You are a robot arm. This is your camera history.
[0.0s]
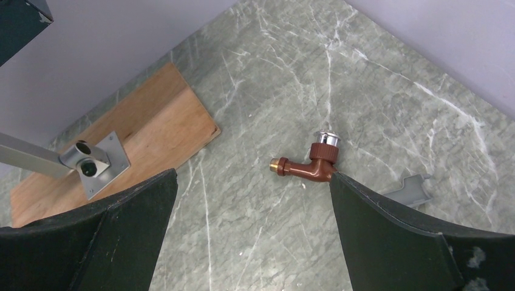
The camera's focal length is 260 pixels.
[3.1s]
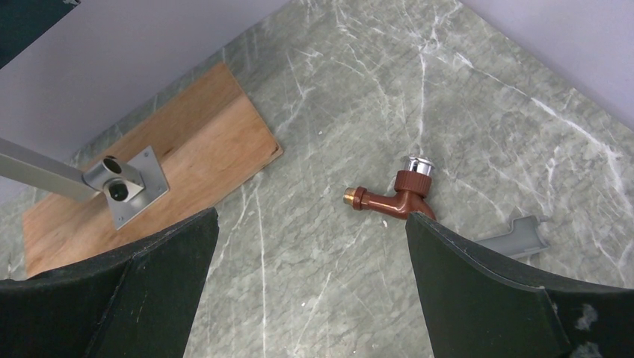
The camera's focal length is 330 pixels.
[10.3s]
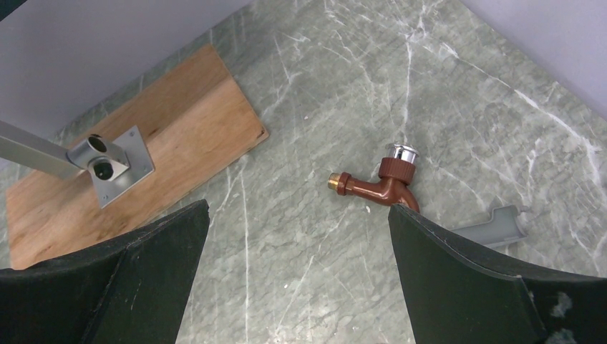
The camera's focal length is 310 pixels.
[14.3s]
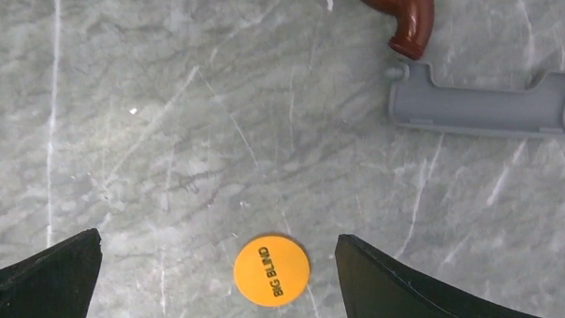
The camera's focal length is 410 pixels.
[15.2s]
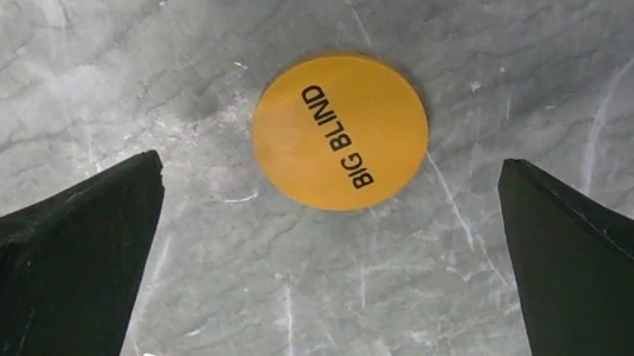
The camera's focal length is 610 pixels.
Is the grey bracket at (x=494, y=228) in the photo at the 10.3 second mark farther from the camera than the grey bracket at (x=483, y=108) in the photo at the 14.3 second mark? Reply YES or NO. YES
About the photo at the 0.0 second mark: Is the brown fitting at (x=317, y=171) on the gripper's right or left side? Right
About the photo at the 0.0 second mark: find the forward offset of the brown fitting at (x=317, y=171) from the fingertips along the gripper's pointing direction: 4.7 in
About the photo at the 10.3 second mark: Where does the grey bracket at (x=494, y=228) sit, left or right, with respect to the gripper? Right
